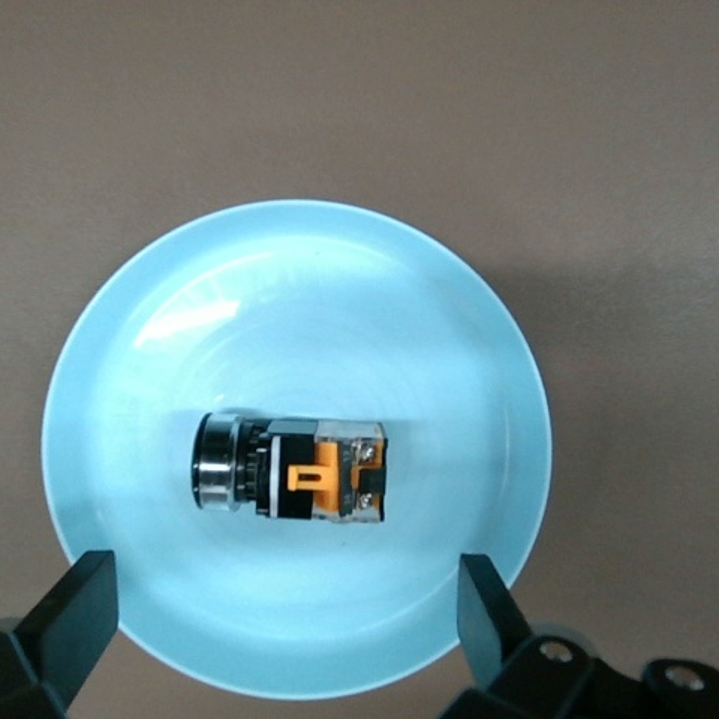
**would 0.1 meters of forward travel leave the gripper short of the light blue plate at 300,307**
No

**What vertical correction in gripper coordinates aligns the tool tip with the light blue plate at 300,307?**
0.079 meters up

